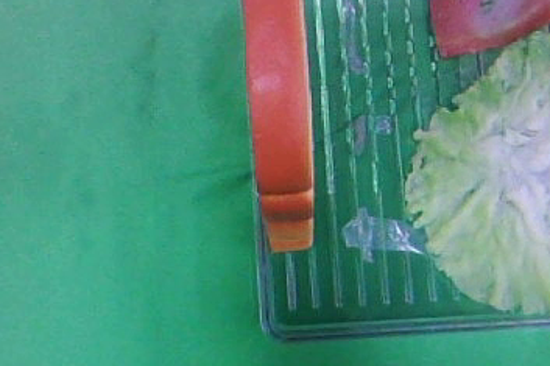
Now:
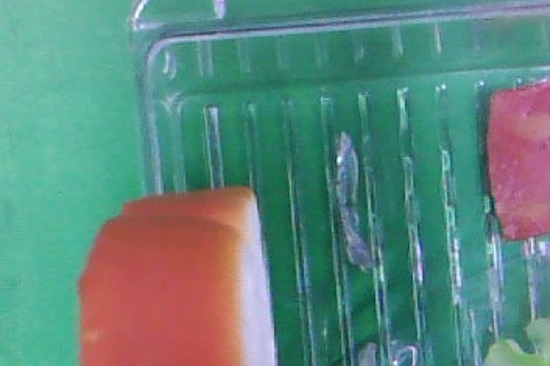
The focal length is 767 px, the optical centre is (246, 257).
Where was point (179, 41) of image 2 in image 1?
out of view
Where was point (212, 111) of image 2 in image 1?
out of view
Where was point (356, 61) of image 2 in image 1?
out of view
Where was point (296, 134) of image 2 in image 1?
out of view
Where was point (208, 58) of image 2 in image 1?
out of view
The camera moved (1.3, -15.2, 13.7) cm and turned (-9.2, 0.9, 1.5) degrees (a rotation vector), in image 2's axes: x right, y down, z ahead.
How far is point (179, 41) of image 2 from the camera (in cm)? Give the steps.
Same point in image 1: out of view, so can't triangulate
Estimated depth: about 21.5 cm
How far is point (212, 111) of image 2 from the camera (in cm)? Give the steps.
Same point in image 1: out of view, so can't triangulate
Estimated depth: about 21.6 cm
